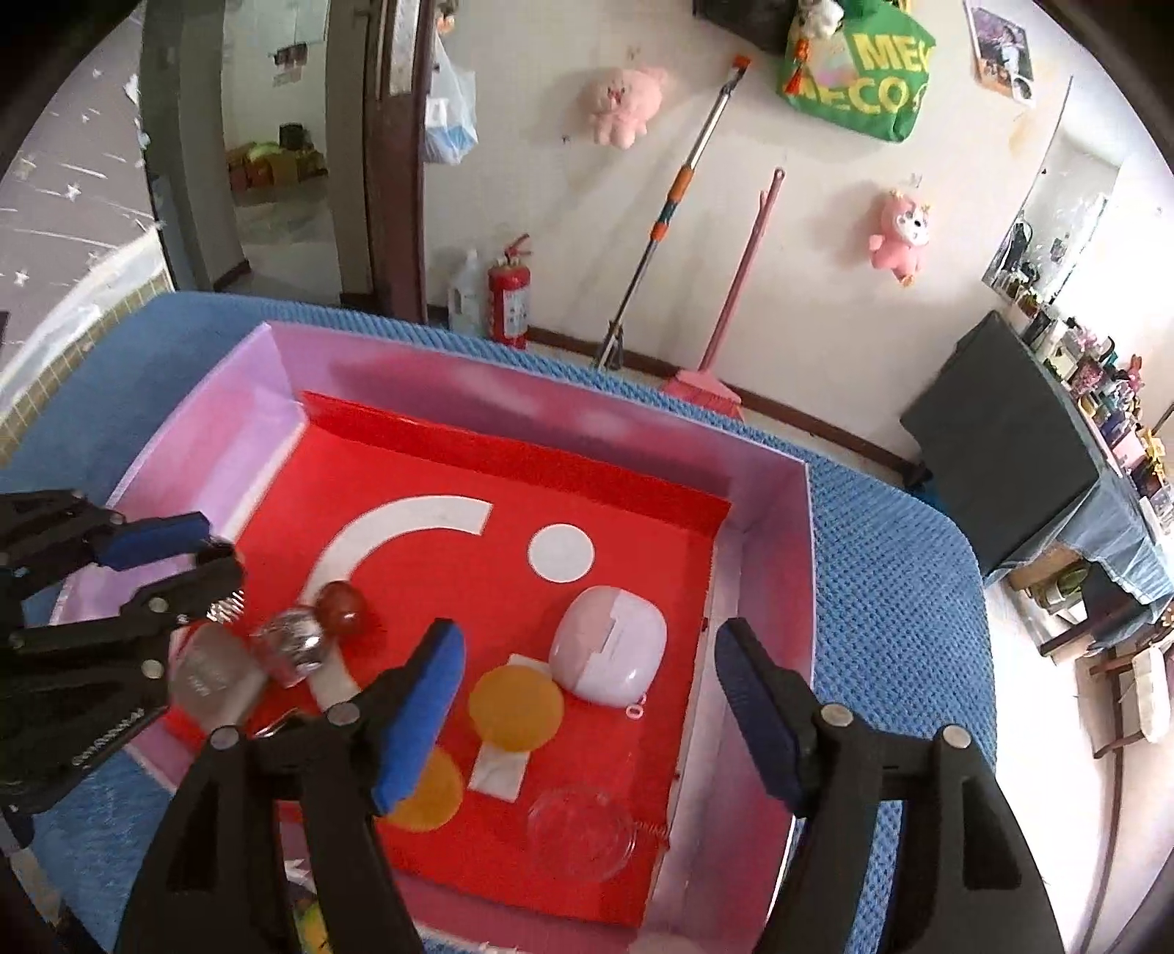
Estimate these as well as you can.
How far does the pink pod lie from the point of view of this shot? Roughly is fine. Looks like 7 inches.
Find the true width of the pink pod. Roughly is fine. About 2 inches.
